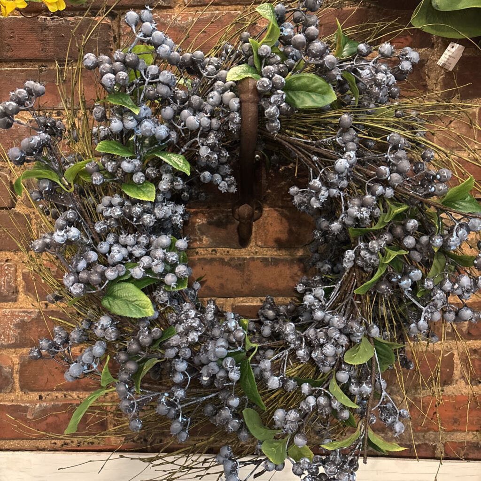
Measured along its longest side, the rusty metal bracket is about 0.21 metres.
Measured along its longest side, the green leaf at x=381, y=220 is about 0.07 metres.
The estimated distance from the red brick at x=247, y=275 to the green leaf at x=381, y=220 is 0.27 metres.
